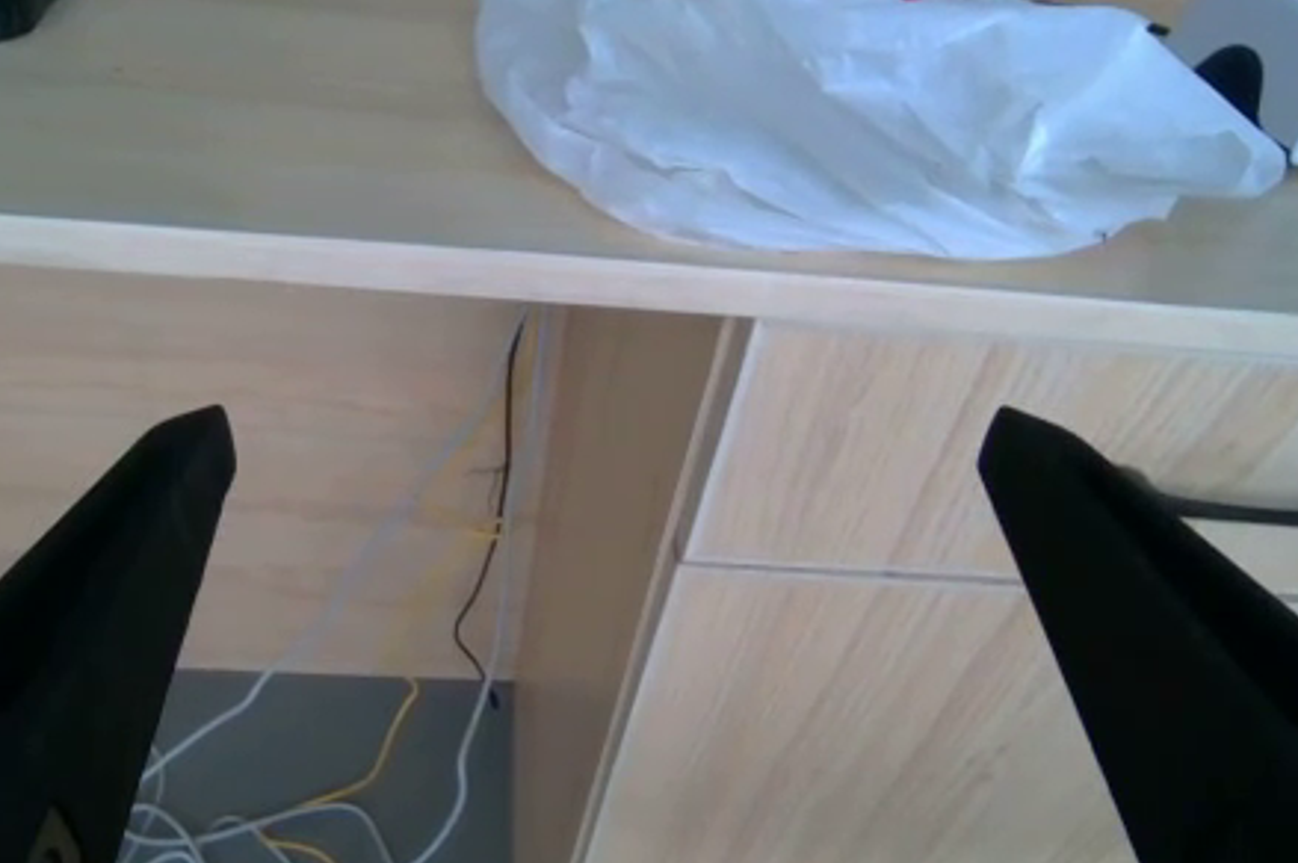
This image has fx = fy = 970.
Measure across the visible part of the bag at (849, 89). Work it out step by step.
True size ≈ 25.9 cm
Edge pixels: (477, 68), (1244, 113)
Size in pixels = √((1244 − 477)² + (113 − 68)²) = 768 px
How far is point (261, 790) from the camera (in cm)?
112.8
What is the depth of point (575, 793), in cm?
62.8
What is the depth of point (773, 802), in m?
0.556
